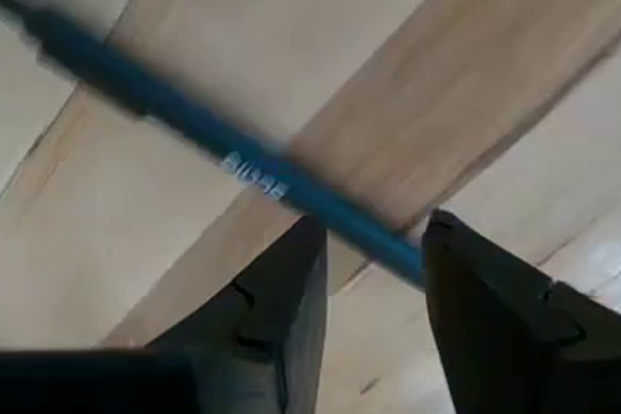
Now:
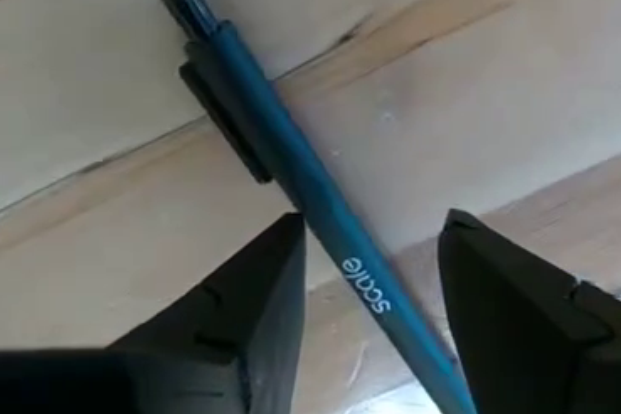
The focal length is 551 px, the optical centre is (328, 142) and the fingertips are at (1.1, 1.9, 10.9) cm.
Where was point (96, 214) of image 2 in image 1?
[58, 179]
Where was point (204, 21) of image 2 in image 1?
[31, 10]
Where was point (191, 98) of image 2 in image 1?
[63, 70]
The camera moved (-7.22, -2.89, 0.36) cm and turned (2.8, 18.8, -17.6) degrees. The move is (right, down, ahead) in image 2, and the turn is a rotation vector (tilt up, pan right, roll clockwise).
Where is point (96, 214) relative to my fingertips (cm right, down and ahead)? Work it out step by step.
In image 1: (58, 179)
Lens distortion: small
With the camera's turn undone = (58, 179) rotated by (-2.8, -18.8, 17.6) degrees = (-221, 81)
Shift in x = -221 - 96 = -317 px
Pixels from centre = -221 - 328 = -549 px
Depth = (focal length * move right - pixels from centre * move ahead) / shift = (551 * (-7.22) - (-549) * 0.36) / (-317) = (-3978.22 - (-197.64)) / (-317) = -3780.58 / (-317) = 11.9 cm
Right of the camera = (x - centre x) * depth / focal length = (96 - 328) * 11.9 / 551 = -5.0 cm
Down from the camera = (y - centre y) * depth / focal length = (214 - 142) * 11.9 / 551 = 1.6 cm
From the fingertips = (right, down, depth) - fingertips = (-5.0, 1.6, 11.9) - (1.1, 1.9, 10.9) = (-6.1, -0.3, 1.0) cm
Is that point where the fingertips would close? no
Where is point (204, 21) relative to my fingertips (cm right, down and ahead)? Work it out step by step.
In image 1: (31, 10)
Lens distortion: small
With the camera's turn undone = (31, 10) rotated by (-2.8, -18.8, 17.6) degrees = (-181, -129)
Shift in x = -181 - 204 = -385 px
Pixels from centre = -181 - 328 = -509 px
Depth = (focal length * move right - pixels from centre * move ahead) / shift = (551 * (-7.22) - (-509) * 0.36) / (-385) = (-3978.22 - (-183.24)) / (-385) = -3794.98 / (-385) = 9.9 cm
Right of the camera = (x - centre x) * depth / focal length = (204 - 328) * 9.9 / 551 = -2.2 cm
Down from the camera = (y - centre y) * depth / focal length = (21 - 142) * 9.9 / 551 = -2.2 cm
From the fingertips = (right, down, depth) - fingertips = (-2.2, -2.2, 9.9) - (1.1, 1.9, 10.9) = (-3.3, -4.1, -1.0) cm
Is that point where the fingertips would close? no
